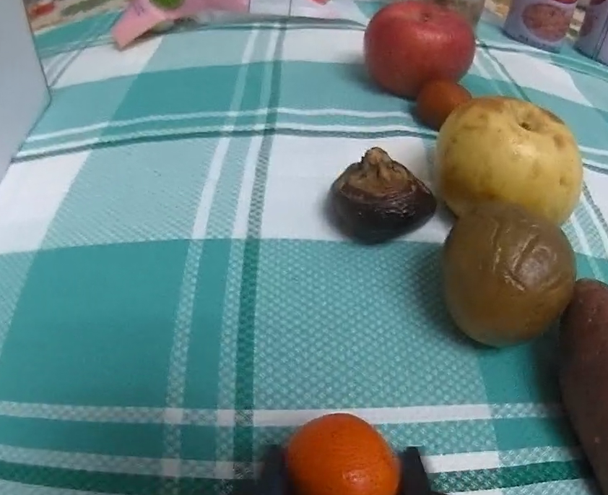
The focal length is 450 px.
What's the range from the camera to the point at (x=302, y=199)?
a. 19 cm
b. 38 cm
a
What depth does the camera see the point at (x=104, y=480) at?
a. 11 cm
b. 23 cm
a
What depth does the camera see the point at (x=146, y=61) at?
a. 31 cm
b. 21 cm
a
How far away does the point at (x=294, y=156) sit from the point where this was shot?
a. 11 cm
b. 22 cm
b
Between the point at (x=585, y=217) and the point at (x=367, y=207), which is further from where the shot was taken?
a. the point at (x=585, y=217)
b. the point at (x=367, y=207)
a
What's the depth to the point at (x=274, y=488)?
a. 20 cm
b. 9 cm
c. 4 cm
b
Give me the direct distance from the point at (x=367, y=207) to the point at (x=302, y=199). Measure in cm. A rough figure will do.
4 cm.
